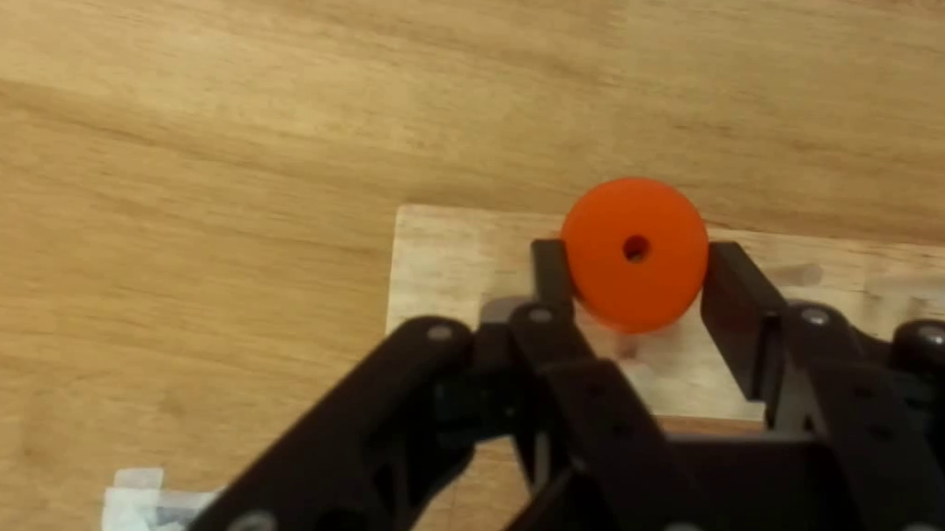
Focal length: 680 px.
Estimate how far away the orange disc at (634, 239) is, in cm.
16.1
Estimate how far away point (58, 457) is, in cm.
18.4
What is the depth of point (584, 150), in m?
0.21
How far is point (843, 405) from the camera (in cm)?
9.3
